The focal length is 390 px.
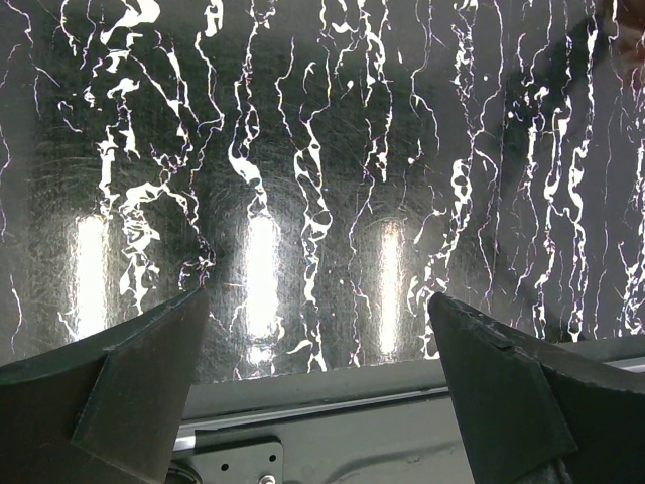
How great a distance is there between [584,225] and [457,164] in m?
0.202

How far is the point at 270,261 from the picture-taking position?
0.332 meters

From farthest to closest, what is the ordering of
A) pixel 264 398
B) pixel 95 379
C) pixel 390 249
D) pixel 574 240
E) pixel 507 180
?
pixel 574 240
pixel 507 180
pixel 390 249
pixel 264 398
pixel 95 379

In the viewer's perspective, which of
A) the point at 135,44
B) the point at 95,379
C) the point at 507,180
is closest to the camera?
the point at 95,379

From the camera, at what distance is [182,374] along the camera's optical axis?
0.123 m

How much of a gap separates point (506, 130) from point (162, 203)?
0.350 meters

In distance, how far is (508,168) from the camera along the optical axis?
419 millimetres

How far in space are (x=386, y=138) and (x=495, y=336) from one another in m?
0.293

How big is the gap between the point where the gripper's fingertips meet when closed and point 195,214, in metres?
0.191

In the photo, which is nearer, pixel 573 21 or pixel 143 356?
pixel 143 356

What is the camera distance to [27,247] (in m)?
0.268

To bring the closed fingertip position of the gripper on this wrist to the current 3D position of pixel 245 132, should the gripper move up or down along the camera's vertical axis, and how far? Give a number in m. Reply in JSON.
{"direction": "up", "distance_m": 0.111}

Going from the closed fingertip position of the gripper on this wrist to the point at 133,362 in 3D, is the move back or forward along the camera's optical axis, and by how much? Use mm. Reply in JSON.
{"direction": "back", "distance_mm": 58}

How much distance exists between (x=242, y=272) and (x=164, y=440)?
217mm

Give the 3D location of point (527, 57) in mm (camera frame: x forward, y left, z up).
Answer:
(419, -220, 203)

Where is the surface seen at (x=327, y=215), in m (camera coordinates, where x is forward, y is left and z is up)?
(0.347, -0.003, 0.027)

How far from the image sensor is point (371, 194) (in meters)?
0.361

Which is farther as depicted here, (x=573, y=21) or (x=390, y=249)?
(x=573, y=21)

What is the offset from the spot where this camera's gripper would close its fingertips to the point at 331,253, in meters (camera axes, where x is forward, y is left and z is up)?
(0.202, -0.008, 0.012)

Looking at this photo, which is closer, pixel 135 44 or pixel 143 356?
pixel 143 356

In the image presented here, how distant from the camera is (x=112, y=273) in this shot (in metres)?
0.288

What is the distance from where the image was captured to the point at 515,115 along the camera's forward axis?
0.418 meters

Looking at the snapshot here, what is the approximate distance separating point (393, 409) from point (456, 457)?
0.338 feet

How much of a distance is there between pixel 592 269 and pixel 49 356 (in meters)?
0.556

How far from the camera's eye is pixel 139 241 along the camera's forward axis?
0.293 meters

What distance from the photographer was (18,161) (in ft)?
0.861

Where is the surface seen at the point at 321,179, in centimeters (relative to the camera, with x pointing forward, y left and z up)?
(34.3, 0.2, 5.7)
